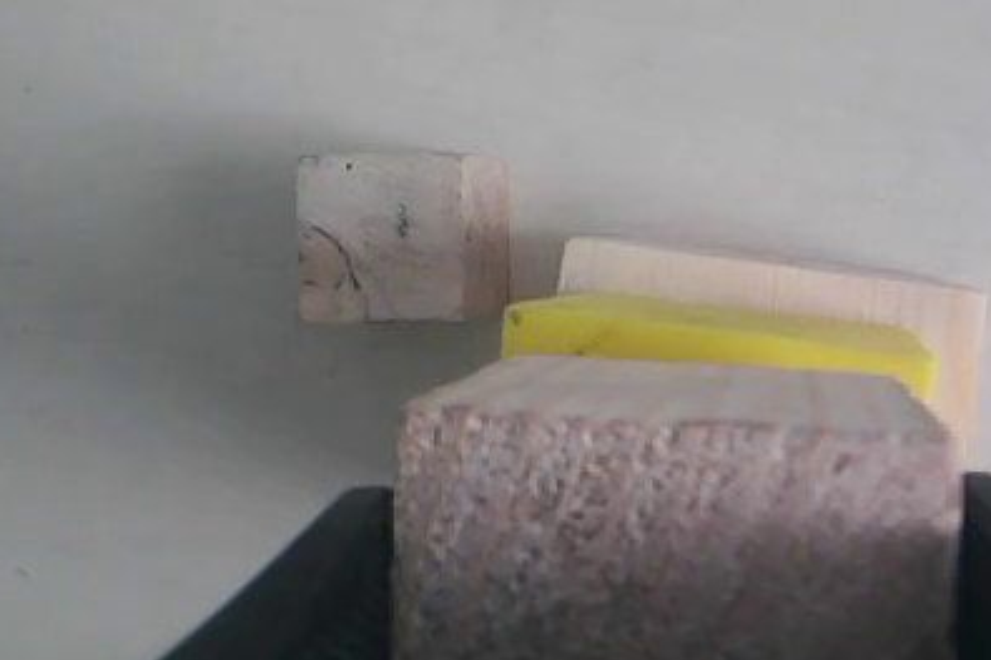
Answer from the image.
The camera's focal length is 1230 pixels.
Q1. With zero at the image's left edge, would a horizontal ruler reading at the wood cube at (673, 573) exceed one at the smallest cube at (400, 229)?
A1. Yes

Q2. Assuming the wood cube at (673, 573) and the smallest cube at (400, 229) were identical in real size, which would cover more pixels, the wood cube at (673, 573) or the smallest cube at (400, 229)?
A2. The wood cube

Q3. After rotating this photo by 180 degrees, is the wood cube at (673, 573) to the right or left of the smallest cube at (400, 229)?
A3. Left

Q4. If the photo were read like a map with north at the top, which of the wood cube at (673, 573) or the smallest cube at (400, 229) would be further north?
A4. The smallest cube

